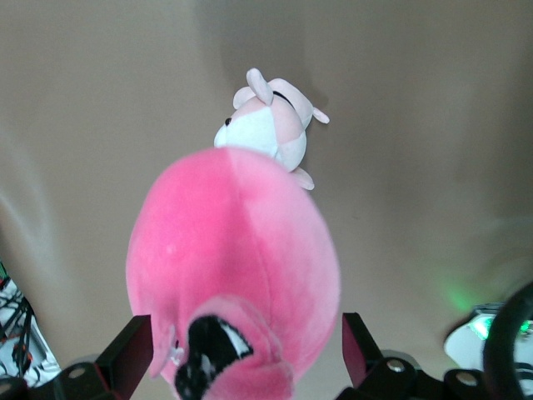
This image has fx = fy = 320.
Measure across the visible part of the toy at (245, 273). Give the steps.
Actual size ≈ 12.5 cm
Endpoints: (127, 273), (339, 273)
Apparent size = 339 - 127 = 212 px
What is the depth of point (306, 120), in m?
0.465
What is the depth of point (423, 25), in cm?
47.7
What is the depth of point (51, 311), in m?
0.655
